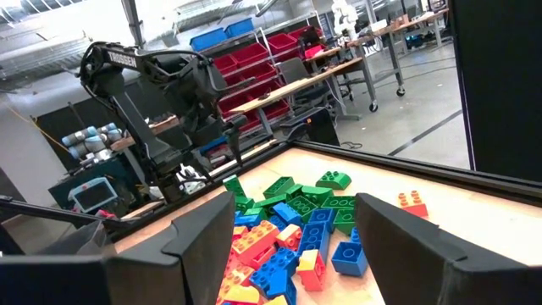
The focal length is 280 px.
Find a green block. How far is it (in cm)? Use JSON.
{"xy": [335, 180], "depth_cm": 49.8}
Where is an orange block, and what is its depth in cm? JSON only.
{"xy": [249, 246], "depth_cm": 36.8}
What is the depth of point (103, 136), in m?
2.701
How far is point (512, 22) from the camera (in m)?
1.045
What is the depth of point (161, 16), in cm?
454.1
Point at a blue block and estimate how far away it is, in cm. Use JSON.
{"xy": [349, 259], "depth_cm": 30.8}
